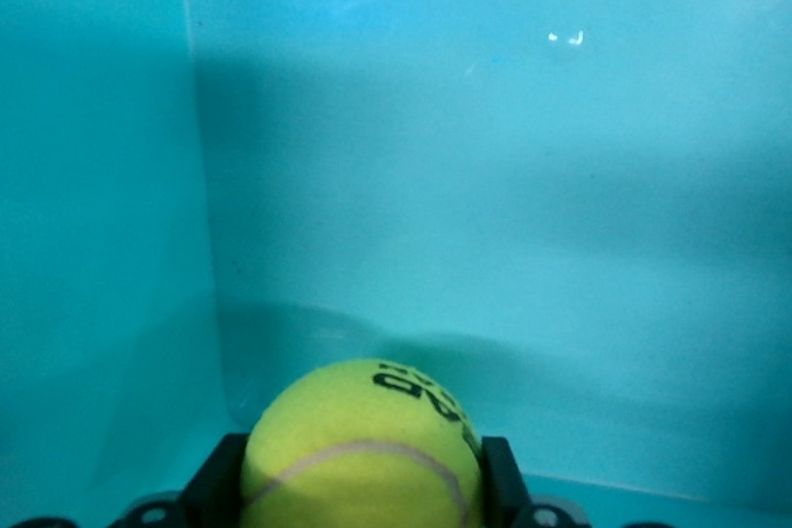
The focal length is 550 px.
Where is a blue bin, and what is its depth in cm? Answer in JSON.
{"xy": [531, 163], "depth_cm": 16.1}
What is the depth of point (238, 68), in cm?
16.4
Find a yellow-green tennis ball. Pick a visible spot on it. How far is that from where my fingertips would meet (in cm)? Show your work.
Where the fingertips would meet: pixel (369, 461), depth ≈ 16.4 cm
Yellow-green tennis ball: pixel (363, 485), depth ≈ 12.1 cm
Forward = object depth − fingertip depth = 12.1 − 16.4 = -4.3 cm
Right of the fingertips ≈ 0.1 cm
Down from the fingertips ≈ -1.0 cm
Total distance = √(forward² + right² + down²) = √((-4.3)² + 0.1² + (-1.0)²) = 4.4 cm
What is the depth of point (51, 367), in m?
0.127
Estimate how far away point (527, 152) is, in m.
0.160
